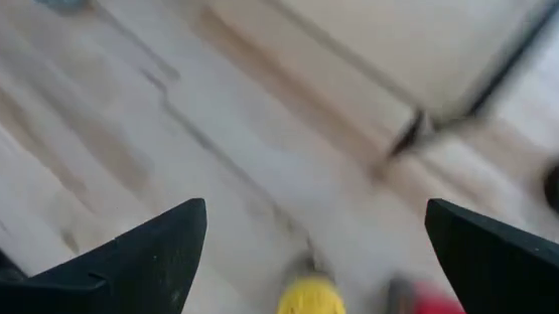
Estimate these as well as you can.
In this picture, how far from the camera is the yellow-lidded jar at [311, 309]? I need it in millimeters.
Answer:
222 millimeters
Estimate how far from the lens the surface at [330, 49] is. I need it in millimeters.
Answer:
349 millimeters
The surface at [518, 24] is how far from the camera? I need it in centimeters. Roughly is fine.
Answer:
33 centimeters
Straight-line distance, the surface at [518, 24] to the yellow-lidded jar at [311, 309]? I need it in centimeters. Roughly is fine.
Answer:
35 centimeters
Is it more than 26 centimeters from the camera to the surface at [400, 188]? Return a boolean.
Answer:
true
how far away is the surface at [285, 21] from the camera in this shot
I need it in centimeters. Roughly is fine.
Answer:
36 centimeters
